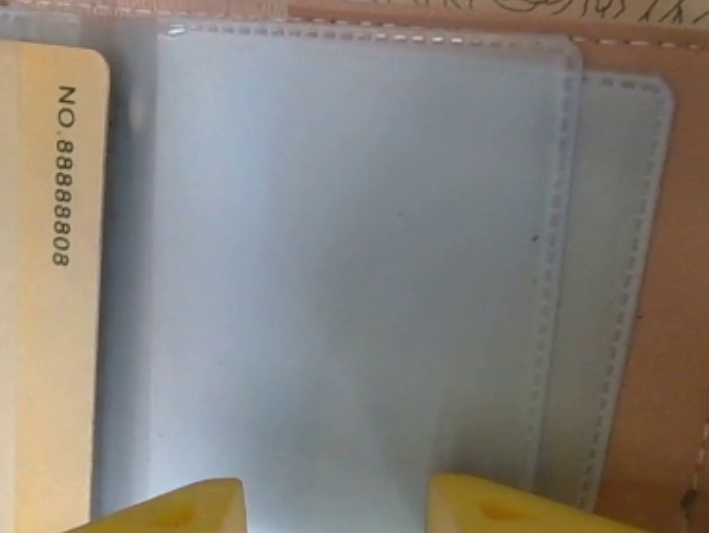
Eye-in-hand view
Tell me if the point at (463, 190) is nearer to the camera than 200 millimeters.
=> yes
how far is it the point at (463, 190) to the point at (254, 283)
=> 31 millimeters
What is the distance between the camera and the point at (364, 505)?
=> 103 millimeters
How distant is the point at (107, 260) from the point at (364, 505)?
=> 50 millimeters
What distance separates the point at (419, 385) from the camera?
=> 96 millimeters
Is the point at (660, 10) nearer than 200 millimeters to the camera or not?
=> yes
